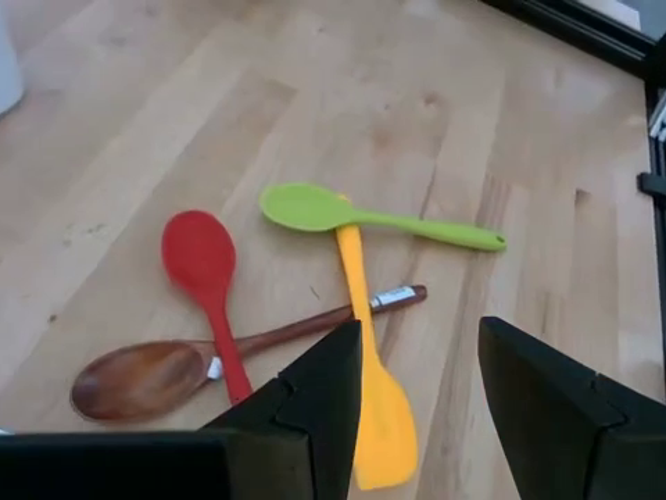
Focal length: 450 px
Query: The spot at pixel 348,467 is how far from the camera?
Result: Somewhere near 8.5 centimetres.
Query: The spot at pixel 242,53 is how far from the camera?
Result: Somewhere near 40.9 centimetres.
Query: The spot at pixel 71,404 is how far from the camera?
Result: Somewhere near 24.9 centimetres.
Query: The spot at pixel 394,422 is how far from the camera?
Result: Somewhere near 24.9 centimetres.
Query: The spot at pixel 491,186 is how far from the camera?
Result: Somewhere near 39.1 centimetres.
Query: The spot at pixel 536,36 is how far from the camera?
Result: Somewhere near 53.1 centimetres.
